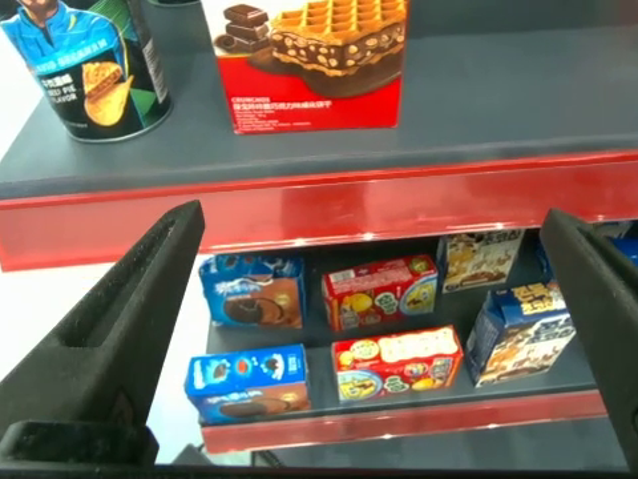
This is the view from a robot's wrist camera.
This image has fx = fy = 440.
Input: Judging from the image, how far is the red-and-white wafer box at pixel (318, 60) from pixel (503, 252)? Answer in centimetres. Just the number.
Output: 46.8
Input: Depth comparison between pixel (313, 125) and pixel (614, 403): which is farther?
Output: pixel (313, 125)
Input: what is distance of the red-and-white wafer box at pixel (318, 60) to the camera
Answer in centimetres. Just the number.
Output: 22.1
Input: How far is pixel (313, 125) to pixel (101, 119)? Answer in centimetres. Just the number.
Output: 11.6
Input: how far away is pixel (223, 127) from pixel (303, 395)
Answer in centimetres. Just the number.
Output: 34.5
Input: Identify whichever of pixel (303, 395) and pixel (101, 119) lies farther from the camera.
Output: pixel (303, 395)
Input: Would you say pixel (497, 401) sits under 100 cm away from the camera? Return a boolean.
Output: True
